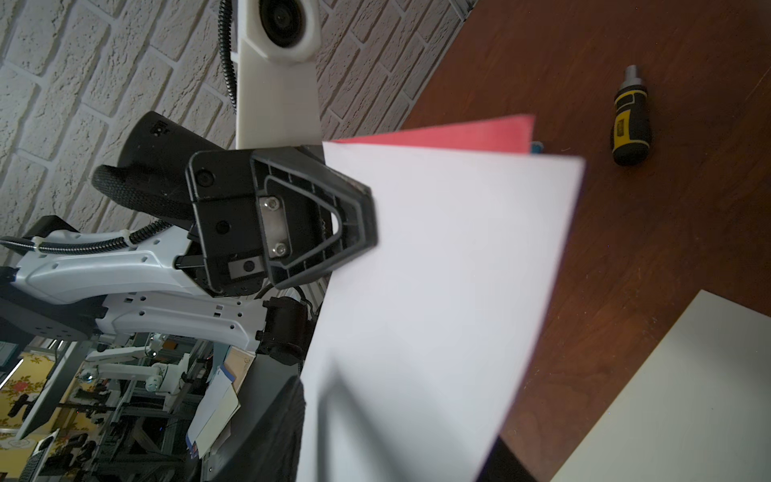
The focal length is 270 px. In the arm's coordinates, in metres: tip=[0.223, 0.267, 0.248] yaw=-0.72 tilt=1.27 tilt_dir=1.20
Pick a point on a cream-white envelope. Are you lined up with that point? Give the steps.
Cream-white envelope: at (688, 397)
Going straight down, the gripper lands at: (577, 424)
Error right in the picture ≈ 0.074 m
Error up in the picture ≈ 0.012 m
Picture right, in the arm's axes = (cos(yaw), sin(yaw)) = (cos(-0.72), sin(-0.72)) = (0.752, -0.659)
Picture up, in the arm's axes = (-sin(yaw), cos(yaw)) = (0.659, 0.752)
Move = error right × picture right + error up × picture up = 0.074 × (0.752, -0.659) + 0.012 × (0.659, 0.752) = (0.064, -0.040) m
Goal = tip + move = (0.223, 0.267) + (0.064, -0.040) = (0.287, 0.227) m
Distance to move = √(0.064² + (-0.040)²) = 0.075 m
Lined up (within 0.02 m)? 0.075 ≥ 0.02, so no
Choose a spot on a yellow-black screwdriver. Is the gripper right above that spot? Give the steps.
Yellow-black screwdriver: at (629, 121)
Going straight down, the gripper lands at: (577, 424)
Error right in the picture ≈ 0.147 m
Error up in the picture ≈ 0.226 m
Picture right, in the arm's axes = (cos(yaw), sin(yaw)) = (cos(-0.72), sin(-0.72)) = (0.752, -0.659)
Picture up, in the arm's axes = (-sin(yaw), cos(yaw)) = (0.659, 0.752)
Move = error right × picture right + error up × picture up = 0.147 × (0.752, -0.659) + 0.226 × (0.659, 0.752) = (0.259, 0.073) m
Goal = tip + move = (0.223, 0.267) + (0.259, 0.073) = (0.482, 0.340) m
Distance to move = √(0.259² + 0.073²) = 0.269 m
Lined up (within 0.02 m)? 0.269 ≥ 0.02, so no
